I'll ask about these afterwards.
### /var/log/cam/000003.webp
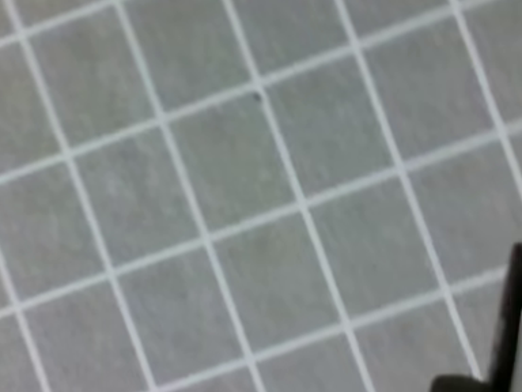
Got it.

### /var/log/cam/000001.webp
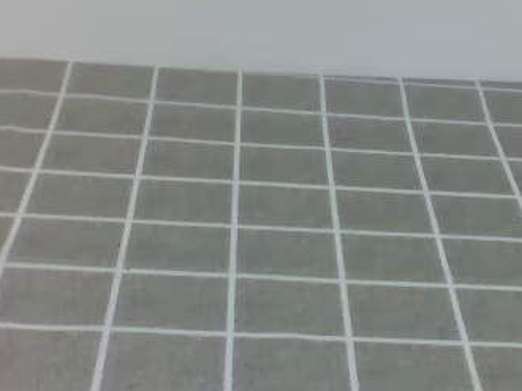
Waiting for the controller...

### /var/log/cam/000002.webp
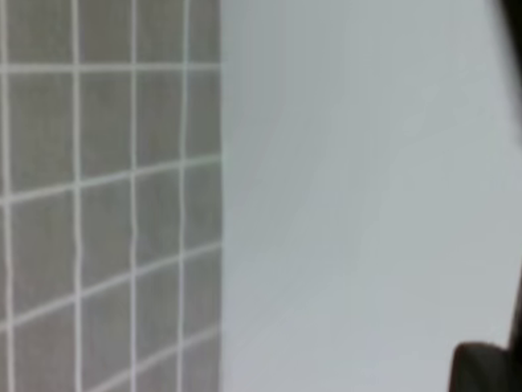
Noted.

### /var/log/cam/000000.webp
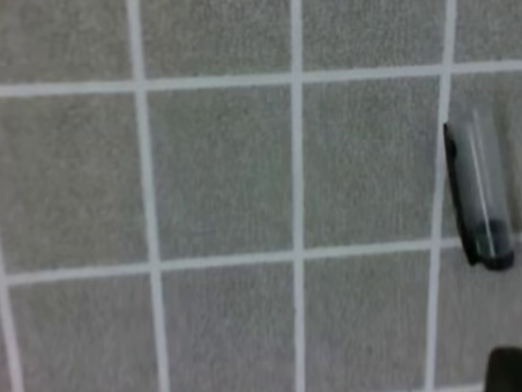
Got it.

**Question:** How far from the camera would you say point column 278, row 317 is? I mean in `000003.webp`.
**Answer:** approx. 31.1 cm

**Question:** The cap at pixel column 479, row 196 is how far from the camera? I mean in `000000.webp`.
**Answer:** approx. 18.7 cm

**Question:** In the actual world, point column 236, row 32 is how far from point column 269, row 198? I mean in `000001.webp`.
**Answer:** approx. 14.4 cm

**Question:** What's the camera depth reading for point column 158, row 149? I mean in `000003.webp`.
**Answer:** approx. 30.7 cm

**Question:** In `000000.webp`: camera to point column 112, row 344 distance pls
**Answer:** approx. 18.9 cm

